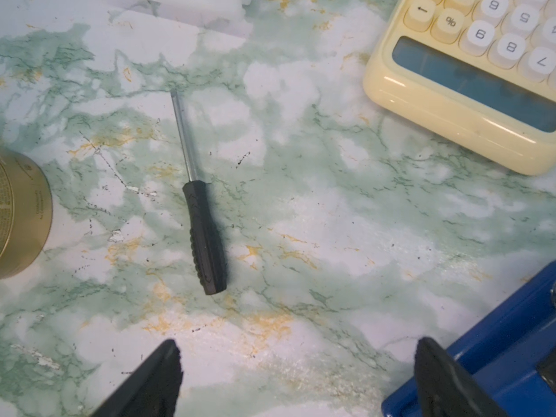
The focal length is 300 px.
For someone looking through this camera's viewfinder, is the blue-and-black punch on their right or left?
right
Suppose a hand presses on the camera-view right side of the blue-and-black punch and shoves it sideways; will the blue-and-black punch go away from the gripper or toward the gripper?
toward the gripper
